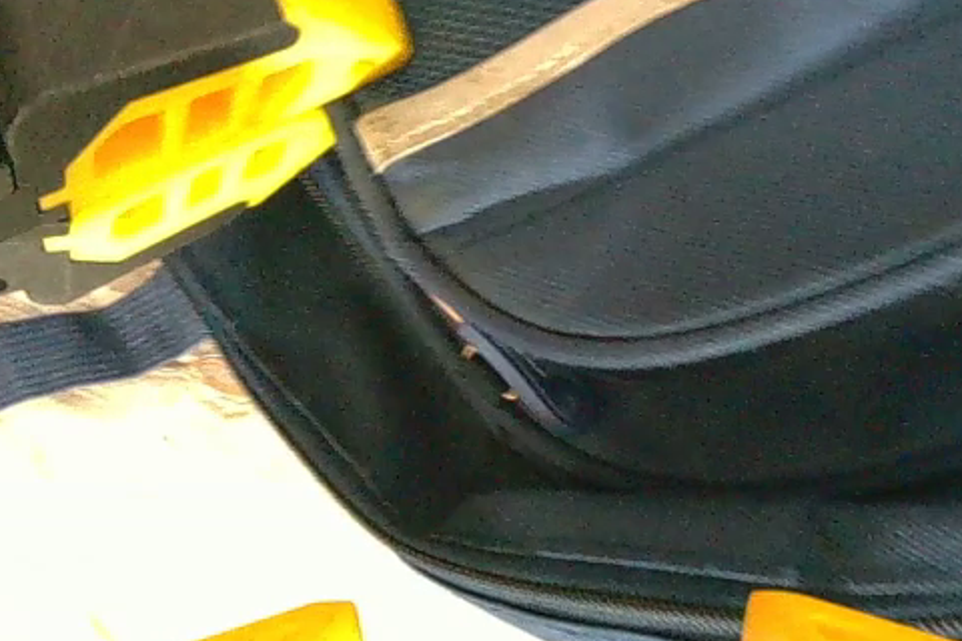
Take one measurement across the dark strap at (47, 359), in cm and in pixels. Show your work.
Real size ~ 2.2 cm
Opposite edges: (35, 320), (58, 390)
Size in the image = sqrt((58 - 35)**2 + (390 - 320)**2) = 74 px
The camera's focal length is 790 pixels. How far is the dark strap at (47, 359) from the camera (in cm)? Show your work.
Distance from the camera = focal length * real size / size in the image = 790 * 2.2 / 74 = 23.5 cm
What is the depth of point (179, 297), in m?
0.216
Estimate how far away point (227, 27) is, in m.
0.086
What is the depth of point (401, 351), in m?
0.172
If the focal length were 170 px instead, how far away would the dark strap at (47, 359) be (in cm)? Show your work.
Distance from the camera = focal length * real size / size in the image = 170 * 2.2 / 74 = 5.1 cm
